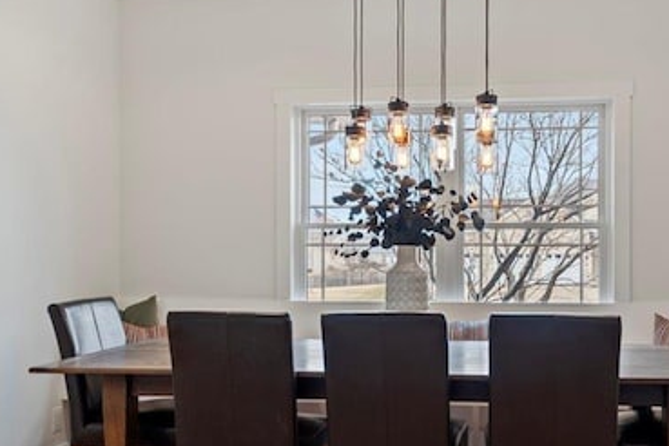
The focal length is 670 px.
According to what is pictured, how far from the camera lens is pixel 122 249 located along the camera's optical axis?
432 centimetres

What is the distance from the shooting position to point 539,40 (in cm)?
379

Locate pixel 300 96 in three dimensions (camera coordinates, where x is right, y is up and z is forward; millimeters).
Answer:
(-190, 748, 4113)

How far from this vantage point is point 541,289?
3833 mm

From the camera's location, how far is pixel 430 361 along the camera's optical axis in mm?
2098

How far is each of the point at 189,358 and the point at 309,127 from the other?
2222 millimetres

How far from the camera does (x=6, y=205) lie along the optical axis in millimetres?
3425

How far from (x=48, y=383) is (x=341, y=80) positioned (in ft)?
7.55

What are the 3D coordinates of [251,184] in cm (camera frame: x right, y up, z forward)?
(-49, 23, 417)

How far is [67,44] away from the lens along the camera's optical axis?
3.93 m

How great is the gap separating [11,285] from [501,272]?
256 cm

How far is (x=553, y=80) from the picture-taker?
12.3 ft

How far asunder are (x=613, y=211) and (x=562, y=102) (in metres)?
0.70

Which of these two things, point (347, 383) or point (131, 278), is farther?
point (131, 278)

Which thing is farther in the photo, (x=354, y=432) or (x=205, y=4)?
(x=205, y=4)

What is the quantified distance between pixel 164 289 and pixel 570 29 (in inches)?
113

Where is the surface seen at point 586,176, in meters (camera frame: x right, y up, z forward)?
(1.49, 0.28, 3.82)

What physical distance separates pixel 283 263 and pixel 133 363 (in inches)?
63.6

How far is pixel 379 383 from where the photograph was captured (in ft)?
7.04

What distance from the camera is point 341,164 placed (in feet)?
13.7

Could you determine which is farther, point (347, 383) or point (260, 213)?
point (260, 213)
